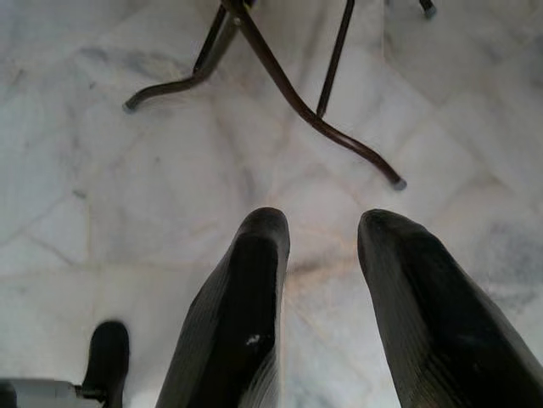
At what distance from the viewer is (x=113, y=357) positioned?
1.955ft

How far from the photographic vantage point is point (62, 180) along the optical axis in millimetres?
745

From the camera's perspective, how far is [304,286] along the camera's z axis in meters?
0.649

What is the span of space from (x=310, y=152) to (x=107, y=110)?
50.0 centimetres

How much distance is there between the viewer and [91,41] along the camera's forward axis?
88.1 cm

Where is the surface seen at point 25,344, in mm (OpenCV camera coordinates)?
(-460, 269, 641)

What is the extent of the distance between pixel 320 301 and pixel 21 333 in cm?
57.3

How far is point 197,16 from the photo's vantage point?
88.8 centimetres

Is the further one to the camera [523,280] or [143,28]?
[143,28]

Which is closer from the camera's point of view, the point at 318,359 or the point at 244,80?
the point at 318,359

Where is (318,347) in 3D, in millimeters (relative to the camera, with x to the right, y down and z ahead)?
(91, 264, 616)

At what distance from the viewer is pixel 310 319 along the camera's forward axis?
0.631 metres

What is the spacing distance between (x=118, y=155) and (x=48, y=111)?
24.7cm

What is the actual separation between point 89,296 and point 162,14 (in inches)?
28.61

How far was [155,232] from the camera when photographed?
2.270 feet

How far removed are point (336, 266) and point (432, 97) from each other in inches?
19.78

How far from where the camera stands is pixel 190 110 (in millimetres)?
794

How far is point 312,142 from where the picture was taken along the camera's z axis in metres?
0.739

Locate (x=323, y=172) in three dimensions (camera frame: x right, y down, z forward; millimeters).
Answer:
(116, -63, 716)

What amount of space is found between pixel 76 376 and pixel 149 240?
27.3 cm

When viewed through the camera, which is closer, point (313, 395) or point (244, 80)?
point (313, 395)
